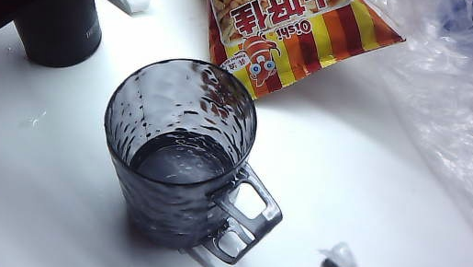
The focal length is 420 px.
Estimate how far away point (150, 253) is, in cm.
26.4
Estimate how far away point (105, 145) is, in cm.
30.9
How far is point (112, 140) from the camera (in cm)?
21.1
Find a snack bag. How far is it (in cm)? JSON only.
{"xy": [286, 17], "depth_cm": 31.9}
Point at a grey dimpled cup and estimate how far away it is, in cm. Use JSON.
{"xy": [181, 116], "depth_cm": 27.2}
